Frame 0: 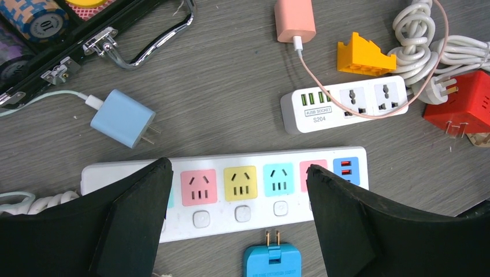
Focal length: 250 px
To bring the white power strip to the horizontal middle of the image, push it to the left.
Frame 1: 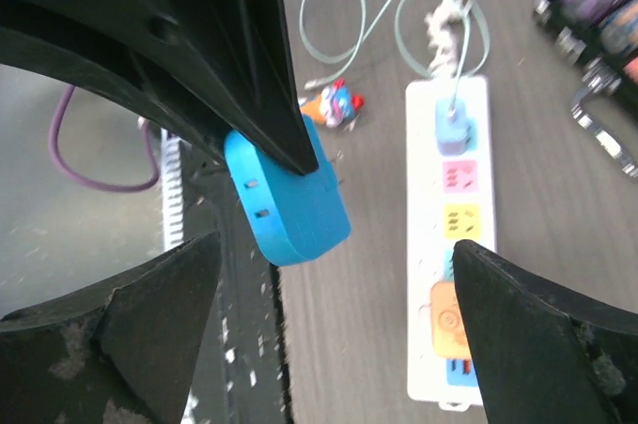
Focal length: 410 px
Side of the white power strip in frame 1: right.
